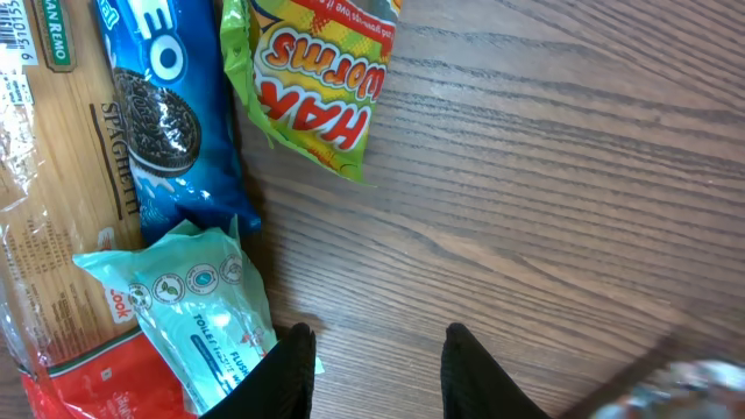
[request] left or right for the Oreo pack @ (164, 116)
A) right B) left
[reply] B) left
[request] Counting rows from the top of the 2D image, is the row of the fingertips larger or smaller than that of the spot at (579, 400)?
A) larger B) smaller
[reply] B) smaller
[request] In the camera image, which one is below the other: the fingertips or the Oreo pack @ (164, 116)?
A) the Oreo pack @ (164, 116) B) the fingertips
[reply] B) the fingertips
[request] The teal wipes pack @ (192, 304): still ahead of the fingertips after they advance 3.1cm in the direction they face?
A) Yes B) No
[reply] A) Yes
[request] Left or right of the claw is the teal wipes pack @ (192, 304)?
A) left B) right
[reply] A) left
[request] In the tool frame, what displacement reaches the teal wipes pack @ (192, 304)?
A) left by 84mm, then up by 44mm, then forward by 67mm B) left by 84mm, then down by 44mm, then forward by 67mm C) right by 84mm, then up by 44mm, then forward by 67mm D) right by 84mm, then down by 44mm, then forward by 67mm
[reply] B) left by 84mm, then down by 44mm, then forward by 67mm
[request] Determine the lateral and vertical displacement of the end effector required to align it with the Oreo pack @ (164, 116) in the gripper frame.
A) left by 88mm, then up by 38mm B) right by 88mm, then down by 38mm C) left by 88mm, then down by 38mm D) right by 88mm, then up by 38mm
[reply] A) left by 88mm, then up by 38mm
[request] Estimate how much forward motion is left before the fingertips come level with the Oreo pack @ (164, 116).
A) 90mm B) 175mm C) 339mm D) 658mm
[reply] A) 90mm
